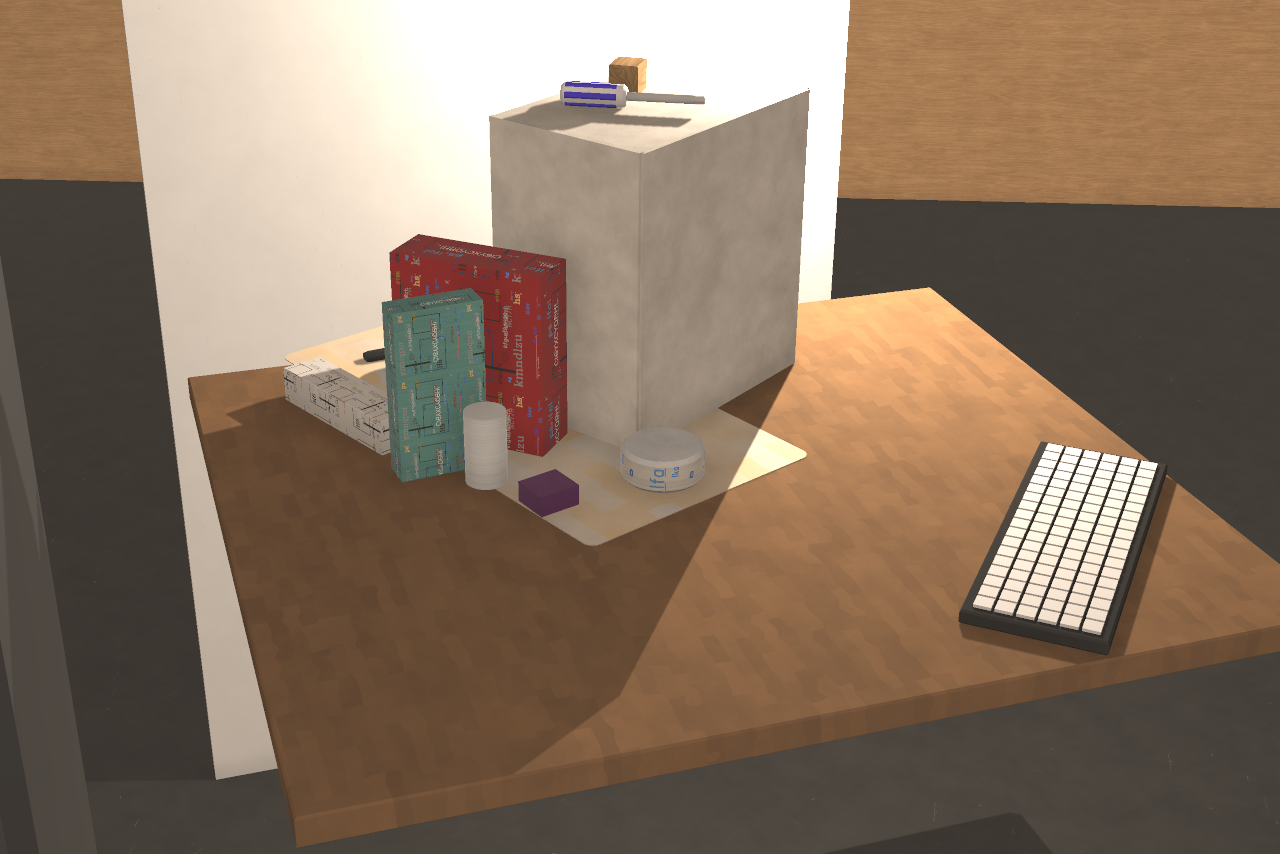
direct distance the cylinder @ [485, 445]–the box @ [340, 401]: 0.7 feet
the can @ [662, 459] ↔ the screwdriver @ [615, 95] distance: 1.2 feet
the screwdriver @ [615, 95] camera depth: 5.9 feet
line length pixel [1110, 596] to pixel [655, 257]: 1.8 feet
